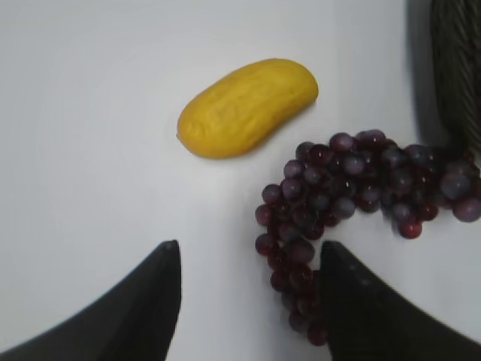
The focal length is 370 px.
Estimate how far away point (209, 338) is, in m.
0.33
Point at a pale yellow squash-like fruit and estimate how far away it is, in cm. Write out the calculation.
Pixel: (247, 107)
Opposite edges: (188, 150), (301, 64)
Size in pixels = sqrt((301 - 188)^2 + (150 - 64)^2) = 142 px
Physical size: about 11.5 cm
Distance from the camera = focal length * physical size / size in pixels = 370 * 11.5 / 142 = 30.0 cm
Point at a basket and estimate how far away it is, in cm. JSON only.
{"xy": [455, 68], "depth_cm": 26.8}
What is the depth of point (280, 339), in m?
0.33
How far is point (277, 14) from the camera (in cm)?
34.2
